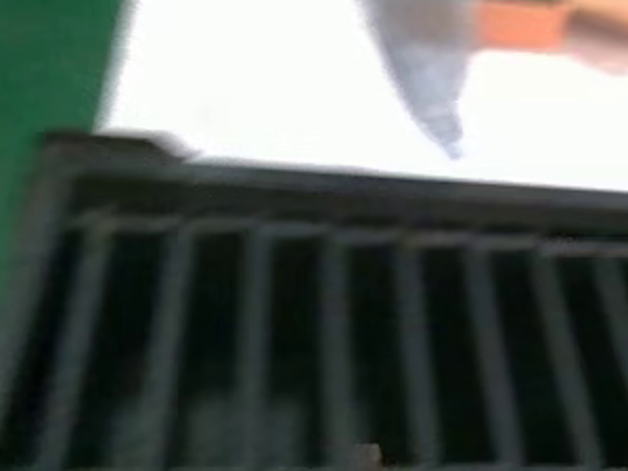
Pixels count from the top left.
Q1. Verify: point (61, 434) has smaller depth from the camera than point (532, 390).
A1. Yes

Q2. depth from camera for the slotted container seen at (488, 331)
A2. Roughly 41.8 centimetres

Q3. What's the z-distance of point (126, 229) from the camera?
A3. Roughly 43.7 centimetres

